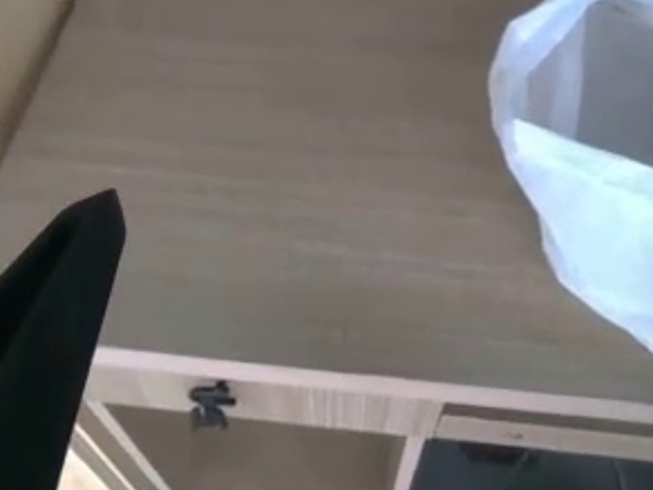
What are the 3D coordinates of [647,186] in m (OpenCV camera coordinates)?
(0.160, -0.029, 0.368)

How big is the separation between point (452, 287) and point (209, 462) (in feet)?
2.076

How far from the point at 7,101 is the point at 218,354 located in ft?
0.863

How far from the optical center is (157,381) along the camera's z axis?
50.3cm

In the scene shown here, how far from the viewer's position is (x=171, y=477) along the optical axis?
2.910ft

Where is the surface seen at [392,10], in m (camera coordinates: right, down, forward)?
(0.055, -0.190, 0.604)

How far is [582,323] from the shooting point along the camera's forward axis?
44.7 centimetres

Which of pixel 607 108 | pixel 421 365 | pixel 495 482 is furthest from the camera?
pixel 495 482

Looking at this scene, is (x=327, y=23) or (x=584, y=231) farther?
(x=327, y=23)

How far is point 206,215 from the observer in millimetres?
489

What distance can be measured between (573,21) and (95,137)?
0.331 meters

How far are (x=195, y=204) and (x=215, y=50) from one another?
0.147m

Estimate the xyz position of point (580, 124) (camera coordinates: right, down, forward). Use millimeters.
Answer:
(176, -83, 512)

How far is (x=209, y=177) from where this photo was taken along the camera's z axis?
1.661ft

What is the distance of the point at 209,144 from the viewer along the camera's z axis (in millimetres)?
523

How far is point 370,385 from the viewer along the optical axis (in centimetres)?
43.5

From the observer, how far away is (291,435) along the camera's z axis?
100.7 cm

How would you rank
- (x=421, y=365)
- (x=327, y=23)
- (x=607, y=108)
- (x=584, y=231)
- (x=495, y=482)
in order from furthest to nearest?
(x=495, y=482) > (x=327, y=23) > (x=607, y=108) > (x=421, y=365) > (x=584, y=231)

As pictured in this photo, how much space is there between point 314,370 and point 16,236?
21.3 centimetres

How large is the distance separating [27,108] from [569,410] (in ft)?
1.379

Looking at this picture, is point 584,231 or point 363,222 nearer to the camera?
point 584,231

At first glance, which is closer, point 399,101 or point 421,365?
point 421,365

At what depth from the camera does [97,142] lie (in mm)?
523
